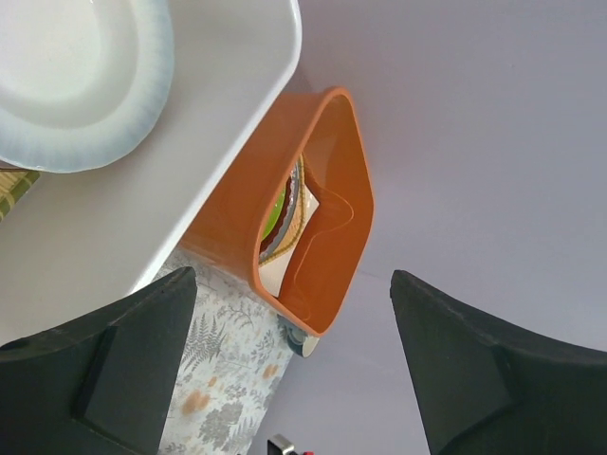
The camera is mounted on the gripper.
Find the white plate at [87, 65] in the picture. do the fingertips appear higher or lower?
lower
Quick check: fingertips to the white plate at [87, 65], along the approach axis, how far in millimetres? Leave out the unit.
180
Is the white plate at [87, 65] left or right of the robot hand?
left
